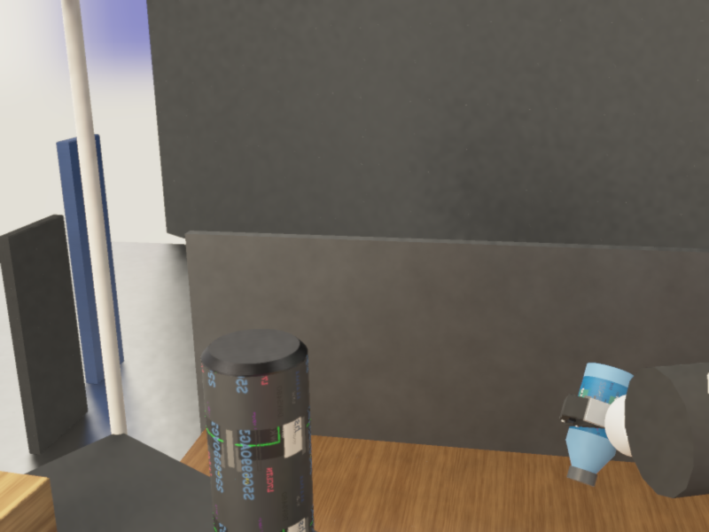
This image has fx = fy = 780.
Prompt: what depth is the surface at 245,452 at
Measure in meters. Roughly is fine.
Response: I'd estimate 0.38 metres.

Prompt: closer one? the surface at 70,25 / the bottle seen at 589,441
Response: I'd say the surface at 70,25.

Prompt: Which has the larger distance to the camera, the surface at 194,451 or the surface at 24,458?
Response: The surface at 24,458 is the farther one.

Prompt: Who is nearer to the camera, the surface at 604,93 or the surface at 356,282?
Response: The surface at 356,282 is closer to the camera.

